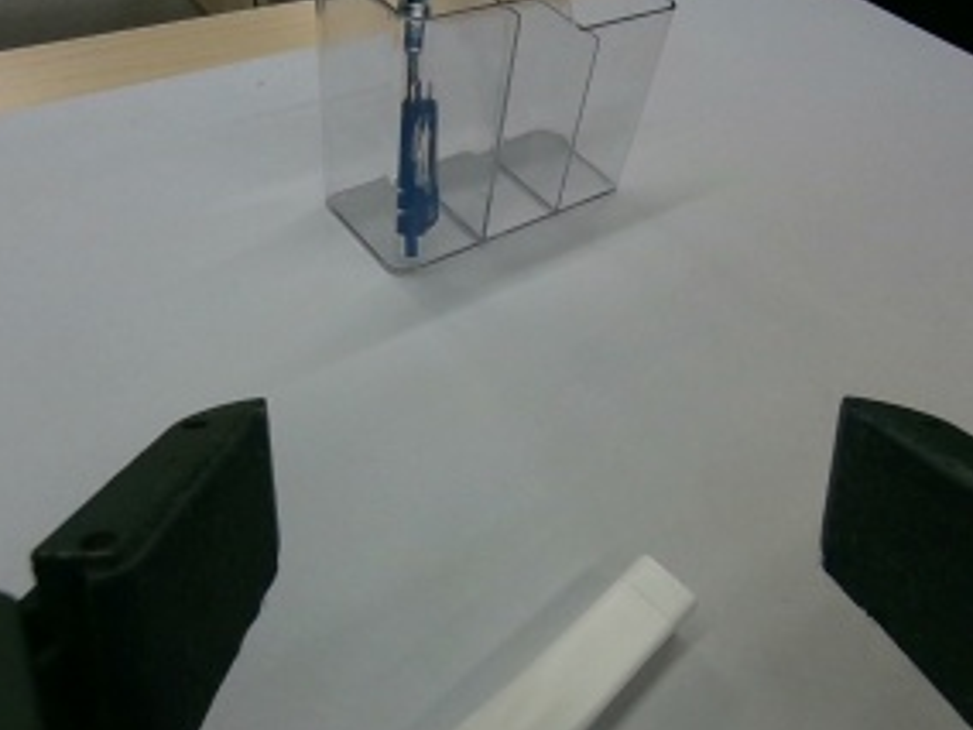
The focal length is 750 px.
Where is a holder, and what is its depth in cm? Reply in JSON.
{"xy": [495, 114], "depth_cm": 26.1}
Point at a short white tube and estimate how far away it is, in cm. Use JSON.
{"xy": [546, 697], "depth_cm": 17.5}
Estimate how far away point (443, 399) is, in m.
0.256
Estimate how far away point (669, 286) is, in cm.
31.2
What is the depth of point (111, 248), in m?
0.282
